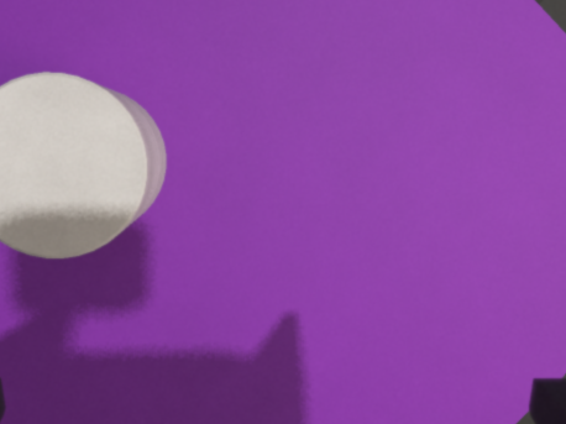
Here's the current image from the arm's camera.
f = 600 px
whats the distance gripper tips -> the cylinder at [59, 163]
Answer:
Estimated at 4.1 in.
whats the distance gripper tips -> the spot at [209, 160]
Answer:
Estimated at 5.4 in.
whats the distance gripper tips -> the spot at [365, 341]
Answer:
Estimated at 5.8 in.
